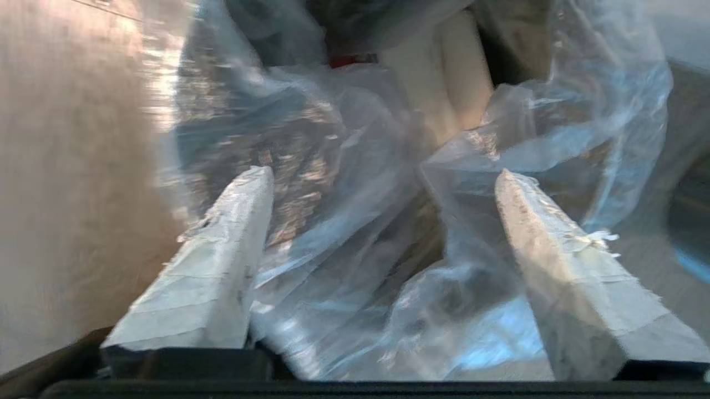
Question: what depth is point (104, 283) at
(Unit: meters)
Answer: about 0.599 meters

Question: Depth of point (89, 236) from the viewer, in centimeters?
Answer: about 56.9 centimeters

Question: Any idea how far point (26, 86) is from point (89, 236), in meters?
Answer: about 0.231 meters

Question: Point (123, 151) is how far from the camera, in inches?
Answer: about 20.0 inches

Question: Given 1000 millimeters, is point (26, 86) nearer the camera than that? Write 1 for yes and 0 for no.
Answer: 1

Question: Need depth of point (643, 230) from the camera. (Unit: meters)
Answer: about 0.444 meters

